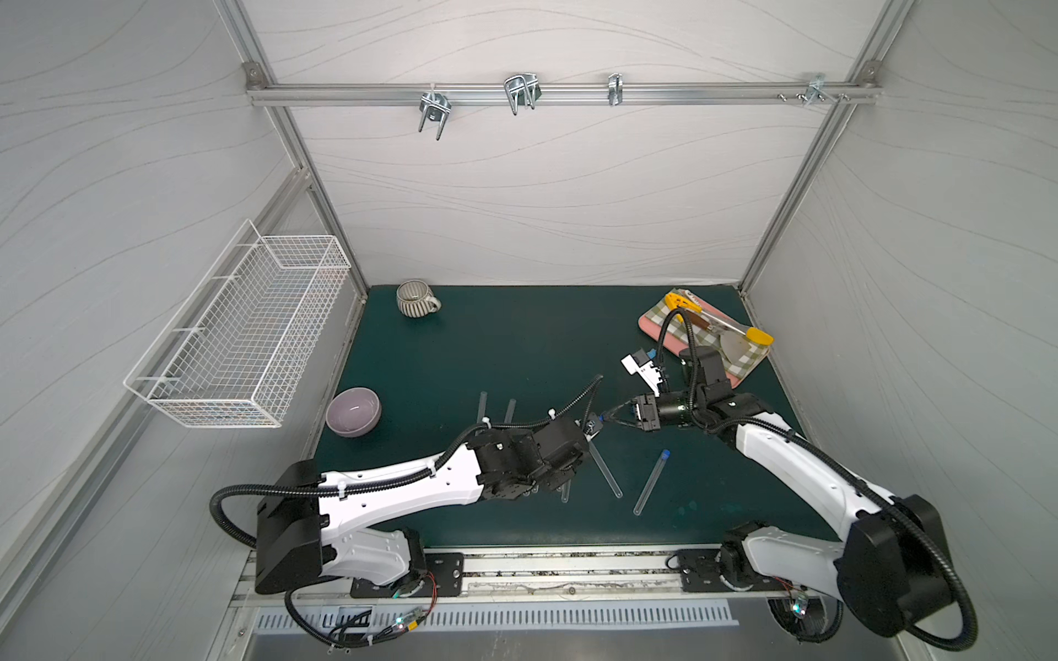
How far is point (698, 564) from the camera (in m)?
0.75
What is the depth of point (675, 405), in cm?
69.1
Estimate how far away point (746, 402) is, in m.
0.62
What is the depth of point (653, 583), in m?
0.74
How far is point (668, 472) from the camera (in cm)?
87.4
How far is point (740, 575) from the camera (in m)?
0.68
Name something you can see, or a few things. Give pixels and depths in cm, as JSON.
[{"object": "white slotted cable duct", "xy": [713, 612], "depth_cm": 71.7}, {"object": "pink plastic tray", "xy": [717, 309], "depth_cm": 116.8}, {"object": "aluminium base rail", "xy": [464, 574], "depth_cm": 75.4}, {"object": "striped ceramic cup", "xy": [416, 300], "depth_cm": 110.5}, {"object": "purple bowl", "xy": [355, 412], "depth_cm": 93.8}]
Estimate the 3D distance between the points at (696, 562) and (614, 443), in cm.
26.7
